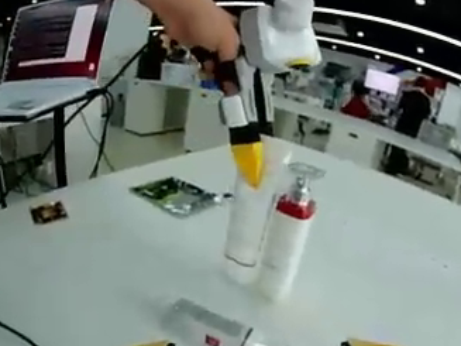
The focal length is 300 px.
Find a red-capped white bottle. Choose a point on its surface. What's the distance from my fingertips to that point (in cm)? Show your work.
Where the fingertips would meet: pixel (283, 336), depth ≈ 12.8 cm
Red-capped white bottle: pixel (295, 206), depth ≈ 30.5 cm
Forward = object depth - fingertip depth = 30.5 - 12.8 = 17.7 cm
Right of the fingertips ≈ 2.6 cm
Down from the fingertips ≈ -6.3 cm
Distance = sqrt(forward^2 + right^2 + down^2) = sqrt(17.7^2 + 2.6^2 + (-6.3)^2) = 19.0 cm
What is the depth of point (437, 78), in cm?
441.3
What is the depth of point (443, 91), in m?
4.44
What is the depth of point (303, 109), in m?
2.86
